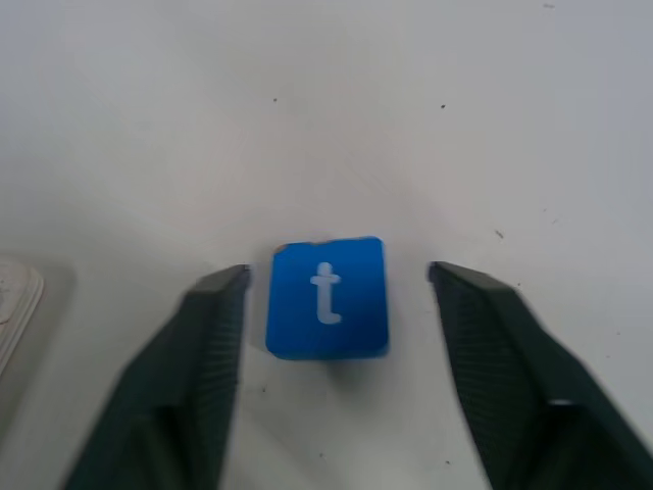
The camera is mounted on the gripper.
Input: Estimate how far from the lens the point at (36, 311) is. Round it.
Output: Depth: 12cm.
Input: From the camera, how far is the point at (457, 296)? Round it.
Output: The point at (457, 296) sits about 9cm away.
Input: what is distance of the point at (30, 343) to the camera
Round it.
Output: 11cm or so.
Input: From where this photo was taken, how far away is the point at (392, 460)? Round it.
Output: Somewhere near 9cm.
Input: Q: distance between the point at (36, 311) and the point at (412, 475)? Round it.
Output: Close to 11cm.
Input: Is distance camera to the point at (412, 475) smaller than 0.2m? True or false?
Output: true
